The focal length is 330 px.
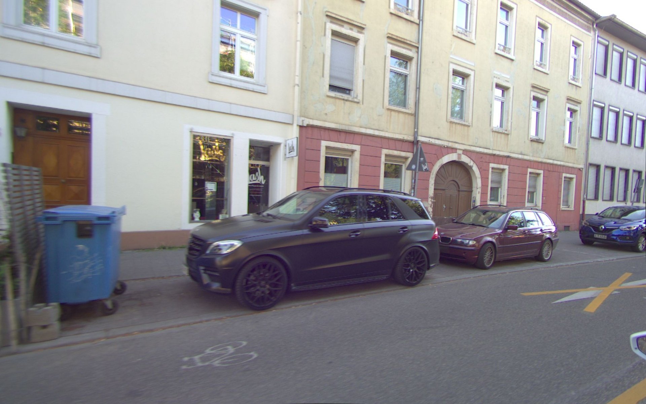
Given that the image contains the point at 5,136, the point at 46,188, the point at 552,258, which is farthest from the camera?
the point at 552,258

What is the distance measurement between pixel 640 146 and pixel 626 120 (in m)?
2.51

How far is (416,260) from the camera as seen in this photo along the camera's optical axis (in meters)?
6.29

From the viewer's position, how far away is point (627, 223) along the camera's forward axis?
11.9 meters

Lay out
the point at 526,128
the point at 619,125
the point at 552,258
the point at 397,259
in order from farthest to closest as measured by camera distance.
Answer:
1. the point at 619,125
2. the point at 526,128
3. the point at 552,258
4. the point at 397,259

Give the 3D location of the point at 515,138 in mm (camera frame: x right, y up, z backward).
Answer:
(9003, 2972, -15666)

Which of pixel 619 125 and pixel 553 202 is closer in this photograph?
pixel 553 202

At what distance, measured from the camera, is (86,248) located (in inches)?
155

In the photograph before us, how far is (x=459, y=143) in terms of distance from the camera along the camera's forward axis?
43.9ft

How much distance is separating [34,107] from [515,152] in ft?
56.9

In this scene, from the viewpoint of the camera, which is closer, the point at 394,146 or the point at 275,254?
the point at 275,254

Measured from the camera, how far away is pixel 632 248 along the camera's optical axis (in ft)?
39.7

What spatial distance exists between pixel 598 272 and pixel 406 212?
5286 mm

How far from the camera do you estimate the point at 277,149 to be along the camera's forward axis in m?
9.89

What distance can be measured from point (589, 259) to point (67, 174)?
547 inches

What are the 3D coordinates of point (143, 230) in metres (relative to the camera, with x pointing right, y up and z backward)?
(-4.30, -0.59, -7.85)

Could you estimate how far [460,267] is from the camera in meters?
7.59

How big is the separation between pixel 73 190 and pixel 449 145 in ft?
40.2

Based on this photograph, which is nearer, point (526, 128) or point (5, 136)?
point (5, 136)

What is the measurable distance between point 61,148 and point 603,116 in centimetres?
2606

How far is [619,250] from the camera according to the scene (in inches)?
449

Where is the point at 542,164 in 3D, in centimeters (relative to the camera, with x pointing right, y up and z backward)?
(1110, 198, -1691)

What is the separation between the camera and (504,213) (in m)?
8.48
